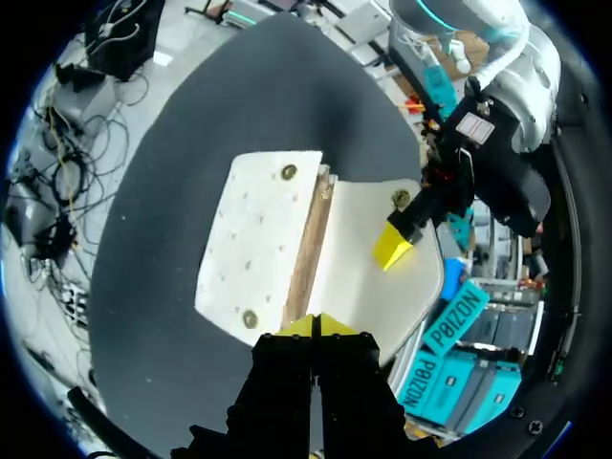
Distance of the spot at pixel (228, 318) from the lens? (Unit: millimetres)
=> Approximately 196 mm.
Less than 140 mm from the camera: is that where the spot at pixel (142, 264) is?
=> No.
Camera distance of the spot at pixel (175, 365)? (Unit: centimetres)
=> Approximately 19.1 cm.
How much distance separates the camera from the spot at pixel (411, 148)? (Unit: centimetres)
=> Approximately 62.6 cm.
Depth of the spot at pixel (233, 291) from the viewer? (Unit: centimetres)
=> Approximately 19.9 cm.
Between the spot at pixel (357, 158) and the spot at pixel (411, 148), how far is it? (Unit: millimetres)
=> Approximately 358 mm.
